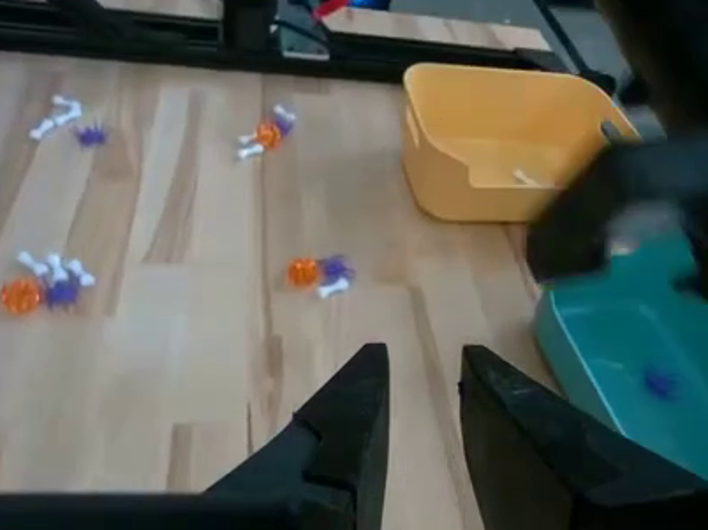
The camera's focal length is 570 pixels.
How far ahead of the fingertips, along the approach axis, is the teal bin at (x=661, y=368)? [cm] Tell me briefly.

Around 28 centimetres to go.

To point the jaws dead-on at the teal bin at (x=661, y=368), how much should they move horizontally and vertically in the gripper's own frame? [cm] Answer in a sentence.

Go 20 centimetres to the right and 16 centimetres down.

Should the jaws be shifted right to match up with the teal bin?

yes

